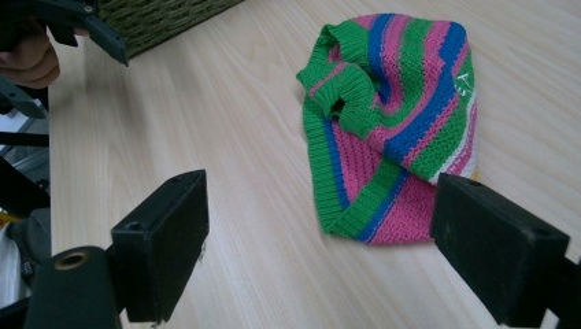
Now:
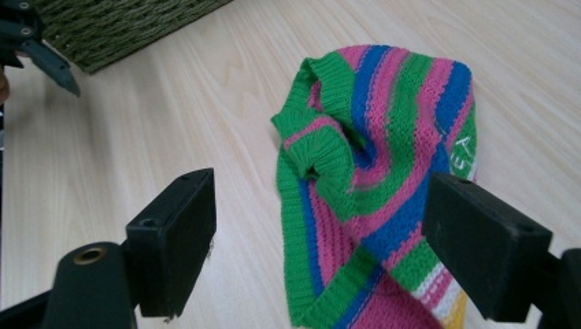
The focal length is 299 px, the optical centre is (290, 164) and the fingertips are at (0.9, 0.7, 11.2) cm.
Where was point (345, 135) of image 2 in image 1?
[364, 71]
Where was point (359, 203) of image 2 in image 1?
[381, 117]
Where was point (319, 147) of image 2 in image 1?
[344, 78]
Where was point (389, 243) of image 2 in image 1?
[408, 141]
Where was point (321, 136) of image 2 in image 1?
[344, 72]
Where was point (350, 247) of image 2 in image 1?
[371, 170]
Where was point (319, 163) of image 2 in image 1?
[344, 91]
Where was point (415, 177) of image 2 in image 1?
[426, 94]
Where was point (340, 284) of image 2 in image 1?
[365, 197]
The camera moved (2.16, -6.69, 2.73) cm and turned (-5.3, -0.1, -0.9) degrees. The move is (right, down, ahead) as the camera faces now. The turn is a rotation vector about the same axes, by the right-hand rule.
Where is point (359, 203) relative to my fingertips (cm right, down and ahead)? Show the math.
Match in image 1: (381, 117)
Lens distortion: small
Corrected for the turn = (381, 117) rotated by (5.3, 0.1, 0.9) degrees = (384, 90)
Shift in y = 90 − 203 = -113 px
Pixels from centre = 90 − 164 = -74 px
Depth = (focal length × move down − pixels from centre × move ahead) ÷ shift = (299 × (-6.69) − (-74) × 2.73) ÷ (-113) = (-2000.31 − (-202.02)) ÷ (-113) = -1798.29 ÷ (-113) = 15.9 cm
Right of the camera = (x − centre x) × depth ÷ focal length = (359 − 290) × 15.9 ÷ 299 = 3.7 cm
Down from the camera = (y − centre y) × depth ÷ focal length = (203 − 164) × 15.9 ÷ 299 = 2.1 cm
Offset = (right, down, depth) − fingertips = (3.7, 2.1, 15.9) − (0.9, 0.7, 11.2) = (2.8, 1.4, 4.7) cm
Would closing now pinch that exact spot? no
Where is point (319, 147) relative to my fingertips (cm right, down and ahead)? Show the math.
Match in image 1: (344, 78)
Lens distortion: small
Corrected for the turn = (344, 78) rotated by (5.3, 0.1, 0.9) degrees = (348, 48)
Shift in y = 48 − 147 = -99 px
Pixels from centre = 48 − 164 = -116 px
Depth = (focal length × move down − pixels from centre × move ahead) ÷ shift = (299 × (-6.69) − (-116) × 2.73) ÷ (-99) = (-2000.31 − (-316.68)) ÷ (-99) = -1683.63 ÷ (-99) = 17.0 cm
Right of the camera = (x − centre x) × depth ÷ focal length = (319 − 290) × 17.0 ÷ 299 = 1.6 cm
Down from the camera = (y − centre y) × depth ÷ focal length = (147 − 164) × 17.0 ÷ 299 = -1.0 cm
Offset = (right, down, depth) − fingertips = (1.6, -1.0, 17.0) − (0.9, 0.7, 11.2) = (0.7, -1.7, 5.8) cm
Would closing now pinch that exact spot? no
